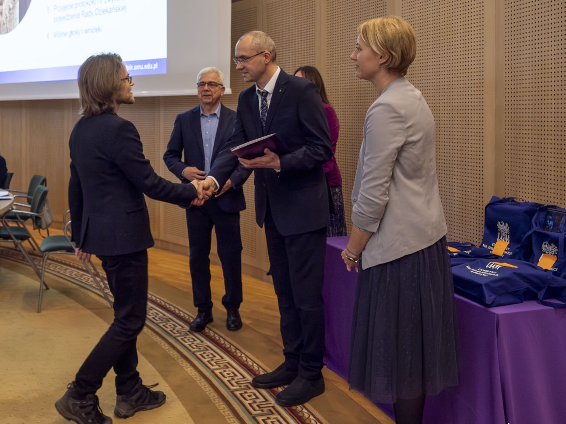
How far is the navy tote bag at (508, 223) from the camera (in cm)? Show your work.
Endpoints: (515, 197), (501, 257)
Actual size ≈ 28.5 cm
Apparent size = √((515 − 501)² + (257 − 197)²) = 62 px
Focal length ≈ 610 px
Depth = focal length × actual size ÷ apparent size = 610 × 28.5 ÷ 62 = 280.4 cm
